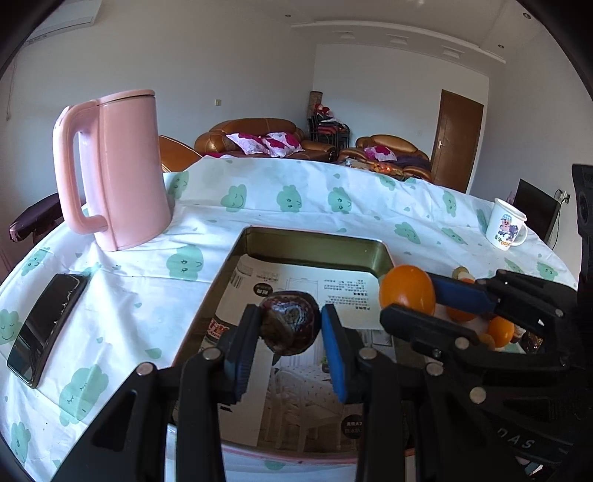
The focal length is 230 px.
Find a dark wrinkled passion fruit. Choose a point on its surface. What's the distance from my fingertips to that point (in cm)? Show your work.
Where the fingertips would meet: pixel (289, 312), depth ≈ 13.1 cm
Dark wrinkled passion fruit: pixel (291, 322), depth ≈ 11.3 cm
Forward = object depth − fingertip depth = 11.3 − 13.1 = -1.8 cm
Right of the fingertips ≈ 0.1 cm
Down from the fingertips ≈ 0.0 cm
Straight-line distance = √(forward² + right² + down²) = √((-1.8)² + 0.1² + 0.0²) = 1.8 cm
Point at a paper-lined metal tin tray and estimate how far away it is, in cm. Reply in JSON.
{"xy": [314, 243], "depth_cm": 23.6}
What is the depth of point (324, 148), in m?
3.287
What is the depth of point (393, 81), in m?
2.985
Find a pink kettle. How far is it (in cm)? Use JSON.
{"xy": [115, 170], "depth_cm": 20.8}
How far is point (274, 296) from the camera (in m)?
0.123
